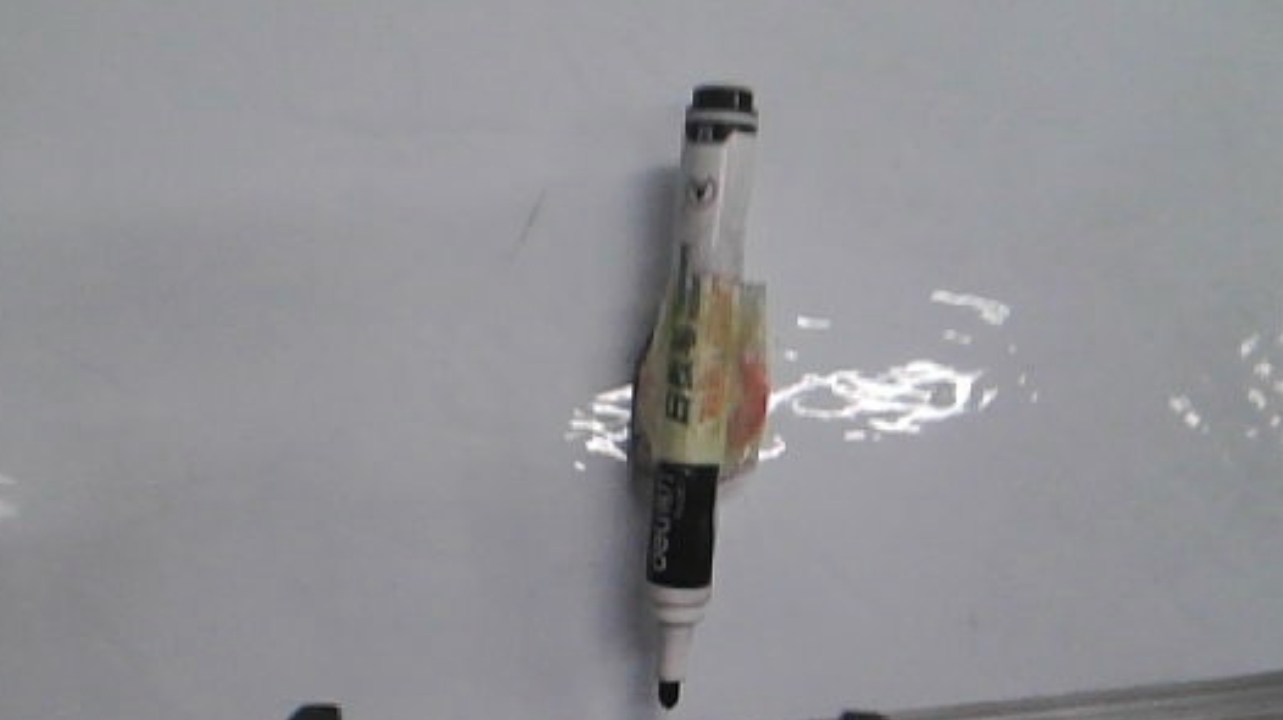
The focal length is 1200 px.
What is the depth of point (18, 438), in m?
0.27
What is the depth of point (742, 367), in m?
0.26
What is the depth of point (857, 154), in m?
0.28
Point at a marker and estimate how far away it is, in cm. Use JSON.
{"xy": [720, 120], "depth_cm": 24.1}
